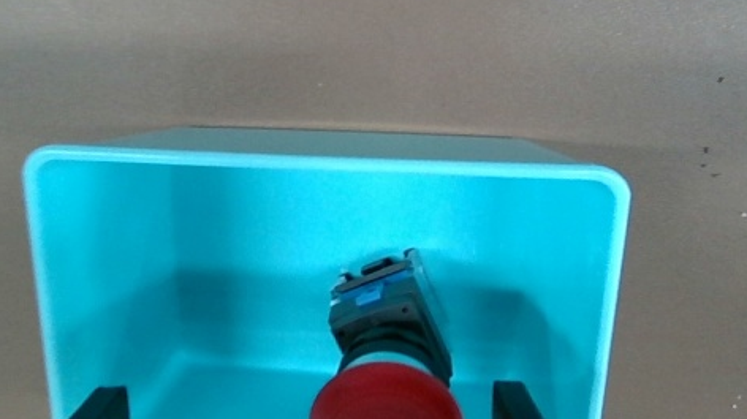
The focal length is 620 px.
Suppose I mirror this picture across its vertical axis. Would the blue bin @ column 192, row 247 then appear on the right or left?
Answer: right
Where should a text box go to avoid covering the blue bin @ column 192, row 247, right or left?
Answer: right
